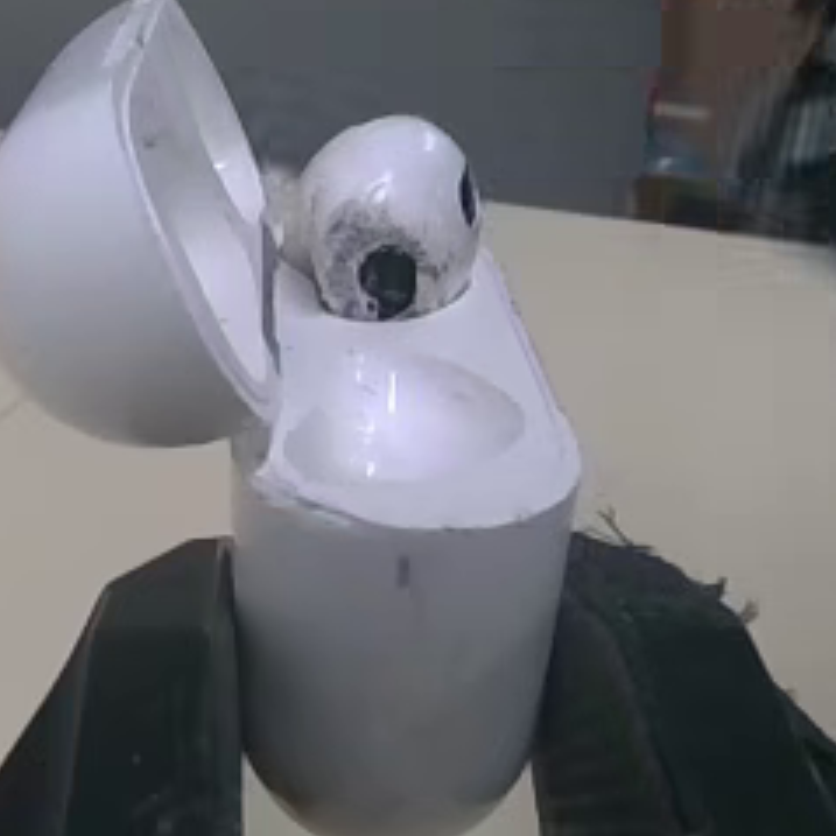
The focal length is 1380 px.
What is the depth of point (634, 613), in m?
0.078
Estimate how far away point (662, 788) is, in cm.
6.6
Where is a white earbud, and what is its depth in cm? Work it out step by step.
Position in the image: (383, 215)
Edges: (283, 255), (472, 192)
Size in the image = √((472 − 283)² + (255 − 192)²) = 199 px
Real size ≈ 1.3 cm
Distance = focal length × real size ÷ size in the image = 1380 × 1.3 ÷ 199 = 9.0 cm
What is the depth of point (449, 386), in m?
0.080
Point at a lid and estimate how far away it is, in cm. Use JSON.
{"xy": [117, 211], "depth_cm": 7.3}
